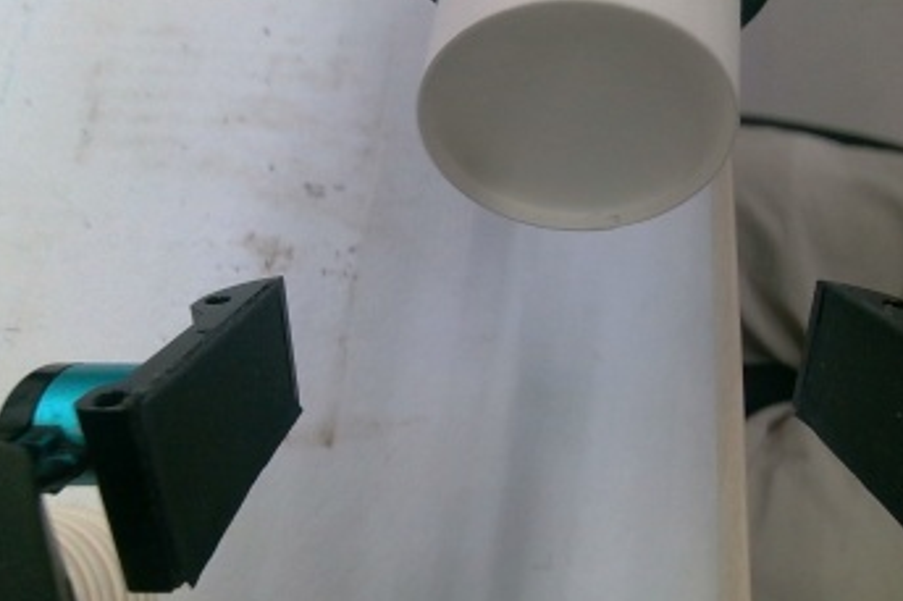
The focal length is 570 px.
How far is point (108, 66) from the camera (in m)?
0.244
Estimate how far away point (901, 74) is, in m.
0.696
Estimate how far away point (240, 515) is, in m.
0.194
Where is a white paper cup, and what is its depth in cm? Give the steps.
Position in the image: (576, 114)
Edge pixels: (418, 104), (736, 104)
Apparent size = 736 - 418 = 318 px
True size ≈ 6.5 cm
Distance from the camera = focal length × true size / apparent size = 570 × 6.5 / 318 = 11.7 cm
